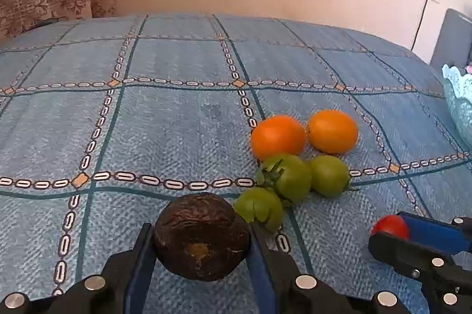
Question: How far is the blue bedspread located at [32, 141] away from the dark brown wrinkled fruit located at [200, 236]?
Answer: around 6.8 inches

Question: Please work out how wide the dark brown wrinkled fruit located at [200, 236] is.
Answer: around 1.5 inches

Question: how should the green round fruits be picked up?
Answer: grip one gently around its sides so it doesn't get squashed or roll into the others.

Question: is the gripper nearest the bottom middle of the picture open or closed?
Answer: partly open, around a dark round object

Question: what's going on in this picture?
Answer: black gripper jaws are around a dark wrinkled round object over a blue patterned cloth, with orange and green fruits behind it and a small red round thing by another set of jaws at the right.

